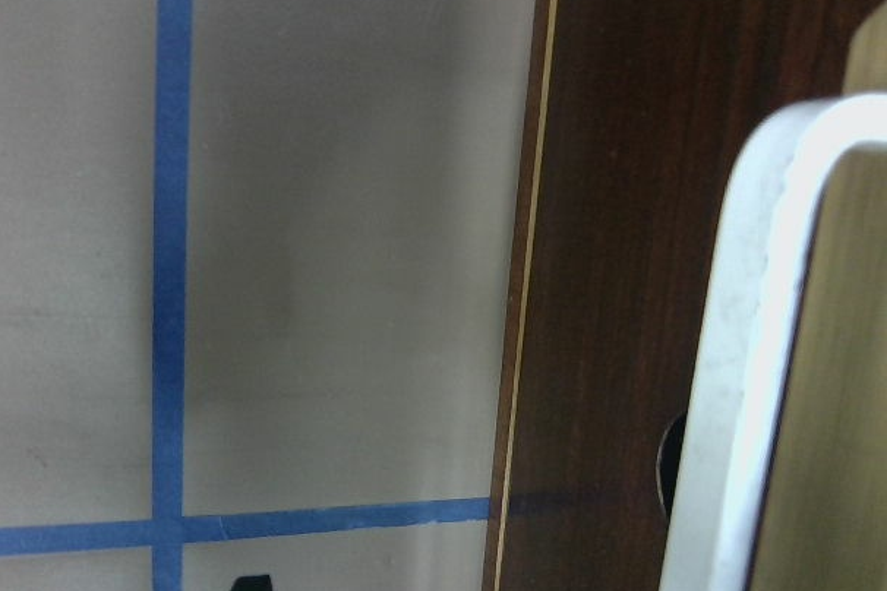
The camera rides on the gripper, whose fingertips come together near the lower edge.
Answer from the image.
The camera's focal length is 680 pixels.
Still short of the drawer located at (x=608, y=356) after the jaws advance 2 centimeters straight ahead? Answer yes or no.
Yes.
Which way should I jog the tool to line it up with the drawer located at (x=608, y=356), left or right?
Easy: right.
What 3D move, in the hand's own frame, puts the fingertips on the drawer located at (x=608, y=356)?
Move the gripper 4.4 centimeters right, 4.8 centimeters up and 5.5 centimeters forward.
